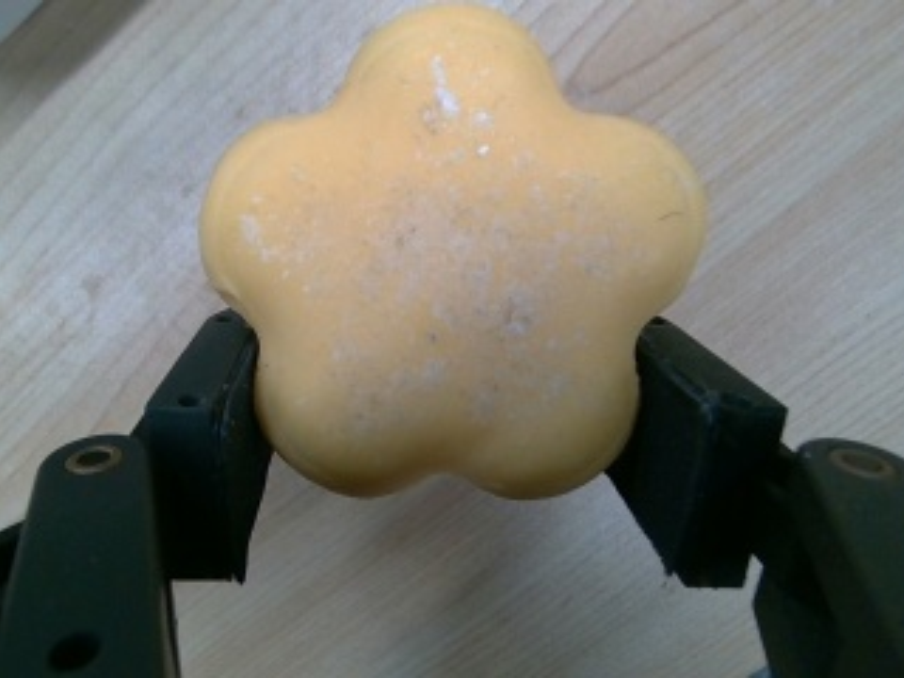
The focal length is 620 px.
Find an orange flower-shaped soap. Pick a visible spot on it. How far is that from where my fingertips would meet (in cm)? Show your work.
Where the fingertips would meet: at (422, 380), depth ≈ 11.4 cm
Orange flower-shaped soap: at (450, 230), depth ≈ 7.1 cm
Ahead = object depth - fingertip depth = 7.1 - 11.4 = -4.3 cm
Right of the fingertips ≈ 0.0 cm
Down from the fingertips ≈ -2.0 cm
Distance = √(ahead² + right² + down²) = √((-4.3)² + 0.0² + (-2.0)²) = 4.7 cm
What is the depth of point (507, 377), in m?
0.07
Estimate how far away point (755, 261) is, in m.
0.13
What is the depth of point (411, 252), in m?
0.07
